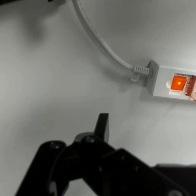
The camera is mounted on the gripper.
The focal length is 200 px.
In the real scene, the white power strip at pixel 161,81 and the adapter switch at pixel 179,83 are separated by 28 mm, point to point.
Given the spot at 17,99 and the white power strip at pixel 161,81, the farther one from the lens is the spot at 17,99.
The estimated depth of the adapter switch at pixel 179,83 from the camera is 284 mm.
